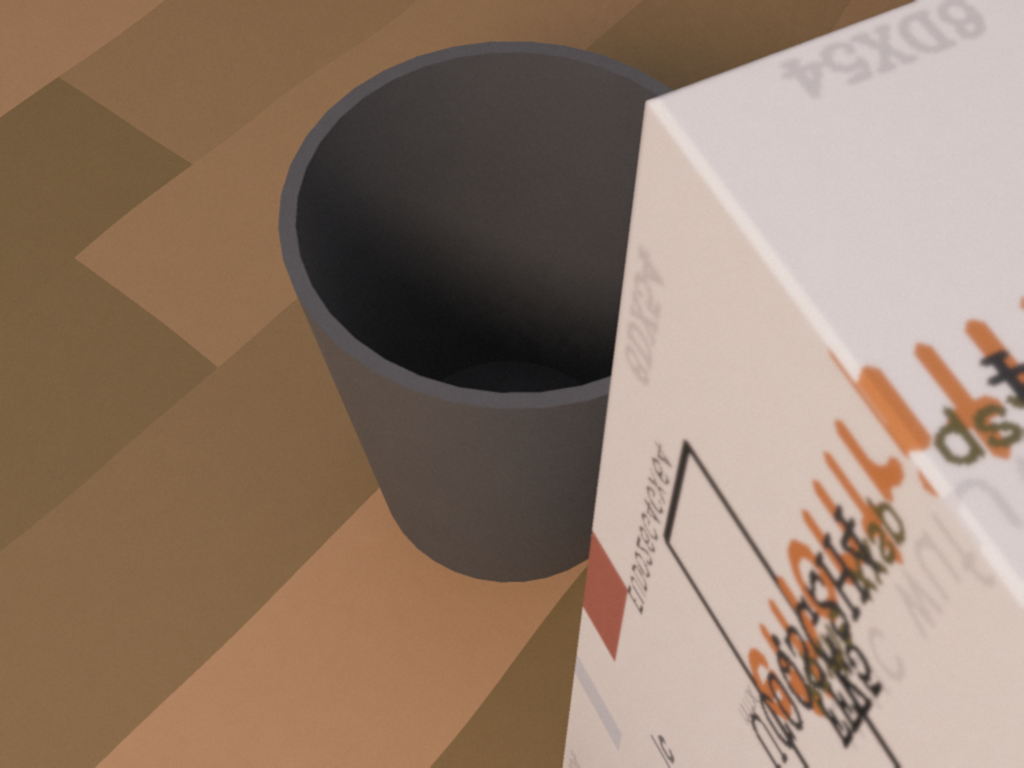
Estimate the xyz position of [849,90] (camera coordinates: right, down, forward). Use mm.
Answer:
(31, -27, 137)

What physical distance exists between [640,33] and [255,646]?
0.664 ft

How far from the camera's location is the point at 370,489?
0.335 meters

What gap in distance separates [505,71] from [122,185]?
13.7cm

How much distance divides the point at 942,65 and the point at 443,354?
8.27 inches

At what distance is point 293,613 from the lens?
0.318m

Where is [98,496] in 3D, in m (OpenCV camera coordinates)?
(-0.092, 0.025, 0.333)

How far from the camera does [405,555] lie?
32.6 cm

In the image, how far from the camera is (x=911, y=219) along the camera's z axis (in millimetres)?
129

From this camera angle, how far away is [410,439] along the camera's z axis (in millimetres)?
263

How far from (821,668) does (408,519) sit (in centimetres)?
16.8

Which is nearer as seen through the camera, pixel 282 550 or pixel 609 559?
pixel 609 559

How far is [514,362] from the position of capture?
349 millimetres

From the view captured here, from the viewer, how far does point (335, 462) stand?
13.32 inches

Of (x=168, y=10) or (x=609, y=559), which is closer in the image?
(x=609, y=559)

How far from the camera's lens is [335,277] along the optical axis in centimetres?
28.7

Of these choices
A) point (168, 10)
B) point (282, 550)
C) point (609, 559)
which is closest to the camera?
point (609, 559)

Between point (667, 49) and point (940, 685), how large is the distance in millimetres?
306

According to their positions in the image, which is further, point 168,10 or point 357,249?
point 168,10

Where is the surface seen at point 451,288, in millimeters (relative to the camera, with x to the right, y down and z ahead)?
(-13, -21, 327)

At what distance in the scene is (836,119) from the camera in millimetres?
135

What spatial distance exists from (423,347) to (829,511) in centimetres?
20.6

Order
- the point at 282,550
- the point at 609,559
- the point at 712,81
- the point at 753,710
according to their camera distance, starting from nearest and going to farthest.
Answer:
the point at 712,81 < the point at 753,710 < the point at 609,559 < the point at 282,550
